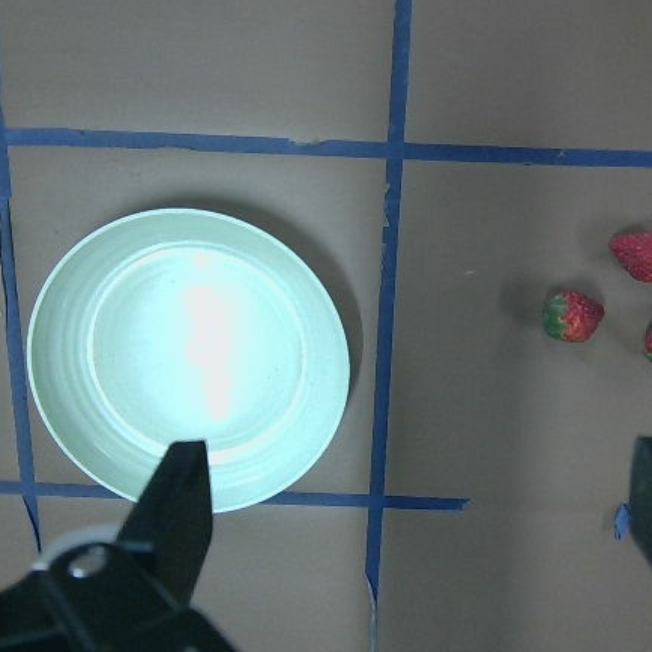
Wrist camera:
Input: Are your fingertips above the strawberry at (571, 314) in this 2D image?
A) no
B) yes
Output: A) no
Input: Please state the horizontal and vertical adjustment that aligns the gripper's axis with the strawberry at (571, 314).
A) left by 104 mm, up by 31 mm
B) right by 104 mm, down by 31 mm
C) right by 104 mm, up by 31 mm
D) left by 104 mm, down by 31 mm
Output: B) right by 104 mm, down by 31 mm
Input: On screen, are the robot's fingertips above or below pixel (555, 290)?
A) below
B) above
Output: A) below
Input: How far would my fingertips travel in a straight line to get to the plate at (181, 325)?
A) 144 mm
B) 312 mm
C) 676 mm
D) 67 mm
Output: B) 312 mm
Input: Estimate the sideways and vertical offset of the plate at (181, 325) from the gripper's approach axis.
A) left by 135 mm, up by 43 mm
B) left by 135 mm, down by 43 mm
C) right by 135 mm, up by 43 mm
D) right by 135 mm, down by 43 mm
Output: B) left by 135 mm, down by 43 mm
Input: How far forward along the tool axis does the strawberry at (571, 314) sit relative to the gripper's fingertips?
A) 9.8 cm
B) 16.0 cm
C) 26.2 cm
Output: C) 26.2 cm
